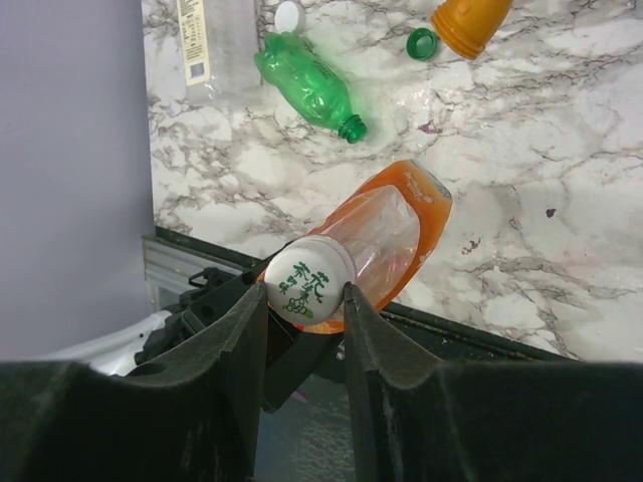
Measured from the camera, the farther of the green bottle at x=306, y=85 and the spot at pixel x=589, y=292 is the green bottle at x=306, y=85.
In camera coordinates, the spot at pixel x=130, y=69 has a depth of 690 mm.
Compared with the spot at pixel x=539, y=192, the spot at pixel x=199, y=87 is farther from the lens by 119 mm.
From the lens, the spot at pixel x=282, y=290 is about 143 mm away.
The camera is separated from the spot at pixel x=587, y=19 by 327 mm.
Seen from the camera, the spot at pixel x=562, y=301 lies at a depth of 382 mm.
Measured in 3D, the distance from the green bottle at x=306, y=85 to the spot at pixel x=589, y=292 is 355 mm.
